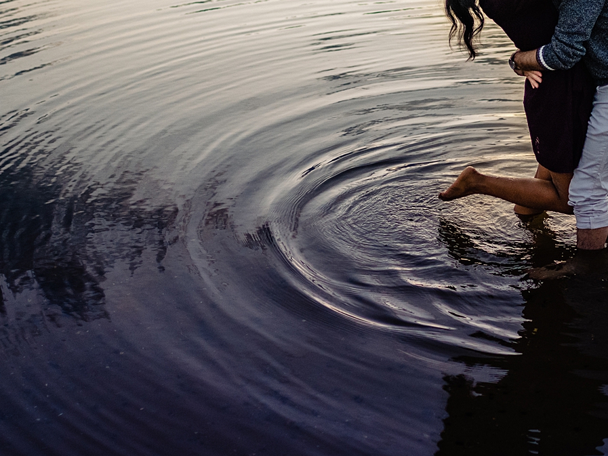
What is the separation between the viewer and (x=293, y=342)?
179 inches

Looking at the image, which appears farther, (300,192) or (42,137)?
(42,137)

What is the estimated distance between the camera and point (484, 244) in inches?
209

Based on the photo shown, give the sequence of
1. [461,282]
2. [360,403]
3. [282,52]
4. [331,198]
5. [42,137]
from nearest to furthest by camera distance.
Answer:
[360,403], [461,282], [331,198], [42,137], [282,52]

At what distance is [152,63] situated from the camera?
337 inches

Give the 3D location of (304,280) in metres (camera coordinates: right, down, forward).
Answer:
(0.01, 0.29, 5.08)

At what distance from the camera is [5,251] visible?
221 inches

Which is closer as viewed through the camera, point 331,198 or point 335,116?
point 331,198

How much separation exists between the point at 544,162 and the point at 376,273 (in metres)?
1.15

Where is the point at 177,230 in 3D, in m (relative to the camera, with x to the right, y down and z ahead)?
(-0.76, 0.01, 5.69)

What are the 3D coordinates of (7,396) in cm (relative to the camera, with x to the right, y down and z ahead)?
(-133, 76, 439)

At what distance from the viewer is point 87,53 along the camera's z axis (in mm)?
8908

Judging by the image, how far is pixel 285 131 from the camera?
22.8 feet

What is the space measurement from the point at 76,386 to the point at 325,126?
3.19 meters

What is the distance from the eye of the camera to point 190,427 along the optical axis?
13.4 feet

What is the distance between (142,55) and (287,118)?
229cm

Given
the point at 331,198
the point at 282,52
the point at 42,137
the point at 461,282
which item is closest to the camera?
the point at 461,282

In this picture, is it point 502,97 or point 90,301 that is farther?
point 502,97

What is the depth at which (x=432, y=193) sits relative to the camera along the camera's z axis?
5.89m

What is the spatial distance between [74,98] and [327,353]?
14.0ft

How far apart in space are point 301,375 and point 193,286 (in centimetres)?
105

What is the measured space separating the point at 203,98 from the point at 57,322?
10.5ft

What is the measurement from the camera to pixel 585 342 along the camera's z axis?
438cm
